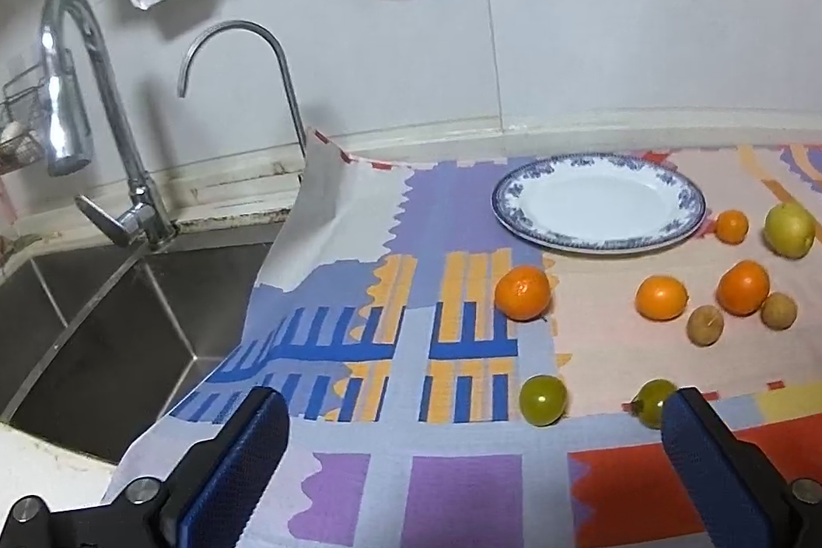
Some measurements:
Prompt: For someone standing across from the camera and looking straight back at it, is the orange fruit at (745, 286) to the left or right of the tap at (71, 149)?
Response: left

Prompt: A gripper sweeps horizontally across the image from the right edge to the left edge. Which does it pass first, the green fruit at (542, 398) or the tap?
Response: the green fruit

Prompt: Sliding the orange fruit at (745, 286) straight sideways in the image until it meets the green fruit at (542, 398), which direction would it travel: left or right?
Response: left

